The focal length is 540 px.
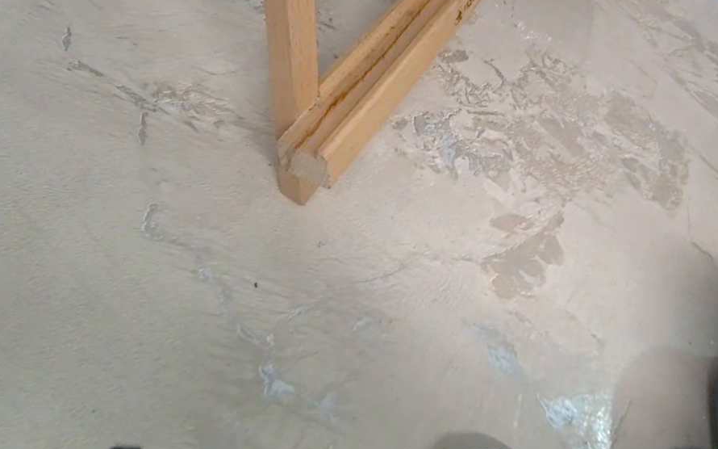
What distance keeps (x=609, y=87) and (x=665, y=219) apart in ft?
0.345

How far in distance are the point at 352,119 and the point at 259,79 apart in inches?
3.65

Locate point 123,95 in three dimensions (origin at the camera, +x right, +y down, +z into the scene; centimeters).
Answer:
(-11.5, -6.1, 27.7)

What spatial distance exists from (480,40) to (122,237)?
0.836ft

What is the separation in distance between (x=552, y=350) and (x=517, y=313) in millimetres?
24

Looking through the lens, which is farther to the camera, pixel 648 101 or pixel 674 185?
pixel 648 101

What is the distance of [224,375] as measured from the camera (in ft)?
0.773

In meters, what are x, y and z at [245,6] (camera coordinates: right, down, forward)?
(-0.067, -0.123, 0.322)

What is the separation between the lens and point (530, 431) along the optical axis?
25.8 centimetres

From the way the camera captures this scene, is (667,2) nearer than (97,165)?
No

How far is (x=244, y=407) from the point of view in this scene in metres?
0.232

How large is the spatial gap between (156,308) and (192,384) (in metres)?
0.034

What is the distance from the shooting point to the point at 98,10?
29.5cm

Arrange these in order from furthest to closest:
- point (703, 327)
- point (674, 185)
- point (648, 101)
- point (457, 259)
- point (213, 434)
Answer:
point (648, 101) > point (674, 185) > point (703, 327) > point (457, 259) > point (213, 434)

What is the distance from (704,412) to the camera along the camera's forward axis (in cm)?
28.7

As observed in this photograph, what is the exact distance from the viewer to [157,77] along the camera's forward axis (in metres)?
0.287

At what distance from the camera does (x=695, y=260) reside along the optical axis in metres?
0.333

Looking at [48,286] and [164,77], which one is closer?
[48,286]

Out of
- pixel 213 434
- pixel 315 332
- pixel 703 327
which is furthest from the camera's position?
pixel 703 327

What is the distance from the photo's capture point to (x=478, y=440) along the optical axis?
0.250 m

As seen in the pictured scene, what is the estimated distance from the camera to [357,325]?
25.8cm

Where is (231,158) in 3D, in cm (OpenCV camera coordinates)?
(-6.3, -3.2, 27.8)

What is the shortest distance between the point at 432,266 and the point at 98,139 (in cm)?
17.0
